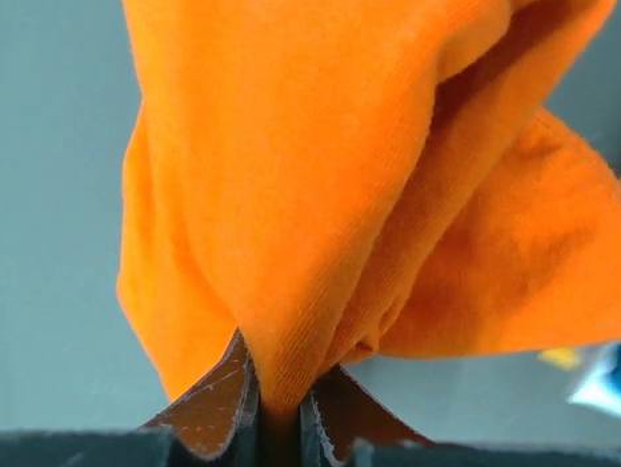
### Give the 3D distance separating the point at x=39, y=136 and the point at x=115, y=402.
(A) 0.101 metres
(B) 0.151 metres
B

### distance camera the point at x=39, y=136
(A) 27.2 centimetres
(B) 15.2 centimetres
A

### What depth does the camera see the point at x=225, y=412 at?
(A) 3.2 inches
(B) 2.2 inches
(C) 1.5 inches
A

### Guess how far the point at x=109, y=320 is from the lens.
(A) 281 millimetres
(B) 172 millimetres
A

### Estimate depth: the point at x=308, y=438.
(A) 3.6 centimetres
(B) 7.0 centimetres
B

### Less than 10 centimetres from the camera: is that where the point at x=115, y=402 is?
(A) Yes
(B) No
B

